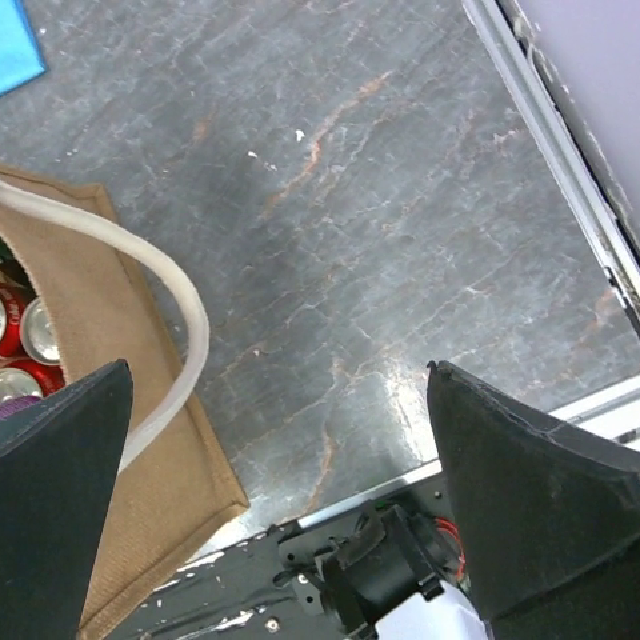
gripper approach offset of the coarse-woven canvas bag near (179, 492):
5.9cm
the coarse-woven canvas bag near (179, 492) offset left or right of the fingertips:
Left by 7.3cm
